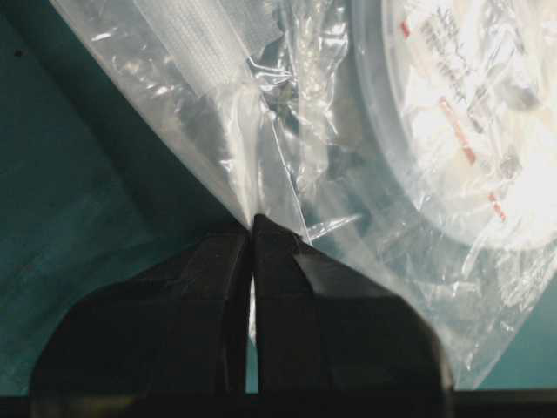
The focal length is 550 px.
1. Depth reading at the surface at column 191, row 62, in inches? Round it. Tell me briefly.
6 inches.
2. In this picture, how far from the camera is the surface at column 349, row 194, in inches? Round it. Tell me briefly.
7 inches.
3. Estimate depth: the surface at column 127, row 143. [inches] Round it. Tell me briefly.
About 6 inches.
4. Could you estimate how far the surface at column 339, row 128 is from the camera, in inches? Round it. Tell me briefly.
Roughly 7 inches from the viewpoint.
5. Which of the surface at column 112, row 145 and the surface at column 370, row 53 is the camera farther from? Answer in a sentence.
The surface at column 370, row 53 lies farther out.
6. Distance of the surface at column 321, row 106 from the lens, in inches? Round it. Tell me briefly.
7 inches.
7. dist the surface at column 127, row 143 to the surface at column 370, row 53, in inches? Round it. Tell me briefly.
Somewhere around 3 inches.
